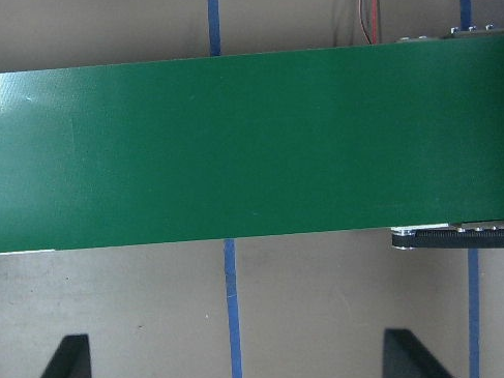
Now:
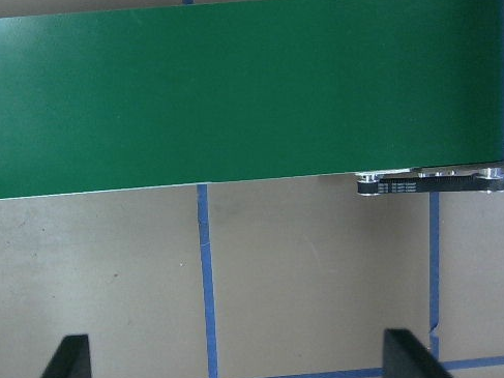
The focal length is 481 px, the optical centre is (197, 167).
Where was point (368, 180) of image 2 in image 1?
[404, 233]
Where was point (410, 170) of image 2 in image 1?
[448, 225]
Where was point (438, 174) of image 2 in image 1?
[478, 229]
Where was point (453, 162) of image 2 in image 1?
[495, 218]
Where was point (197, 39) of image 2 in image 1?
[224, 92]
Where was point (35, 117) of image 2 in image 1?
[60, 170]
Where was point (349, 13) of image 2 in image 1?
[382, 65]
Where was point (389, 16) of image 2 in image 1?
[424, 66]
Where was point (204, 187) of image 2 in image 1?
[230, 239]
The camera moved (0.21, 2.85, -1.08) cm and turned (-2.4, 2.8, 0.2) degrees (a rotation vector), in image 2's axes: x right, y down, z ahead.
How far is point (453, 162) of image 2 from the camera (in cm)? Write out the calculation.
Match in image 1: (495, 218)
Lens distortion: small
Without the rotation = (495, 218) rotated by (2.4, -2.8, -0.2) degrees = (463, 196)
Disparity in y = 196 - 162 = 34 px
Pixels from centre = 196 - 167 = 29 px
Depth = (focal length * move down - pixels from centre * move ahead) / disparity = (481 * 2.85 - 29 * (-1.08)) / 34 = (1370.85 - (-31.32)) / 34 = 1402.17 / 34 = 41.2 cm
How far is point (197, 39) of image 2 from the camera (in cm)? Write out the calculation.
Match in image 1: (224, 92)
Lens distortion: small
Without the rotation = (224, 92) rotated by (2.4, -2.8, -0.2) degrees = (200, 71)
Disparity in y = 71 - 39 = 32 px
Pixels from centre = 71 - 167 = -96 px
Depth = (focal length * move down - pixels from centre * move ahead) / disparity = (481 * 2.85 - (-96) * (-1.08)) / 32 = (1370.85 - 103.68) / 32 = 1267.17 / 32 = 39.6 cm
